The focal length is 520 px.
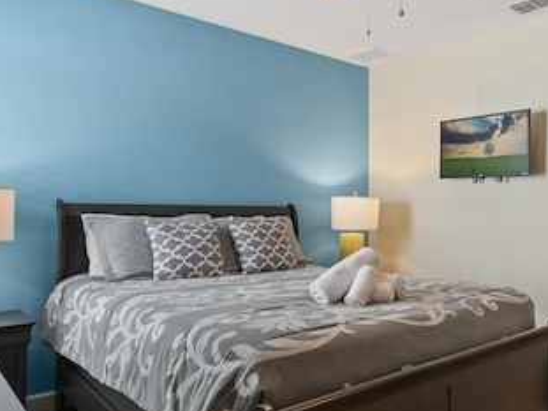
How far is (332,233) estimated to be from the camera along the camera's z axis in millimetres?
4713

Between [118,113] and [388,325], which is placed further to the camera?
[118,113]

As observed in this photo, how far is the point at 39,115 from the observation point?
3.36 meters

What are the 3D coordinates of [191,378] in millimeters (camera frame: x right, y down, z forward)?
(-246, 543, 1718)

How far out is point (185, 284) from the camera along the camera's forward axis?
2856mm

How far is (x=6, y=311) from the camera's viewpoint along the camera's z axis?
128 inches

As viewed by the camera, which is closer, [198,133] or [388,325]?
[388,325]

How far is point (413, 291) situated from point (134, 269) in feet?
5.28

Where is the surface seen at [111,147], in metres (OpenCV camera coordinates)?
(-1.02, -0.38, 3.60)

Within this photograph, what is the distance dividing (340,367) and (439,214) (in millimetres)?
2791

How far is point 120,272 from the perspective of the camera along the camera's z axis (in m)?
3.12

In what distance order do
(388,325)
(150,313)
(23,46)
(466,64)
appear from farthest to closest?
(466,64) → (23,46) → (150,313) → (388,325)

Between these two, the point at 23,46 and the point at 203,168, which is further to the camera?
the point at 203,168

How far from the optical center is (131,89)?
3659mm

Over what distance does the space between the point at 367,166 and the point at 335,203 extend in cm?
80

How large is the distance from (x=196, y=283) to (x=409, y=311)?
1.32 metres

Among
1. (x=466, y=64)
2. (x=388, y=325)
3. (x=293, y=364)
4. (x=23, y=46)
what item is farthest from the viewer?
(x=466, y=64)

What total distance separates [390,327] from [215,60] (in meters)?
2.77

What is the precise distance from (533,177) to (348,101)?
1911 mm

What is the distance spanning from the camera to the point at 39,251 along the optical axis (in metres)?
3.38

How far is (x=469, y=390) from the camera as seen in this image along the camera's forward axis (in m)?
1.94

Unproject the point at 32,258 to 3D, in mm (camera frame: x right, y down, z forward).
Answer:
(-1388, 308, 3362)

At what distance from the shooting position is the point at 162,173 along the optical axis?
380 cm
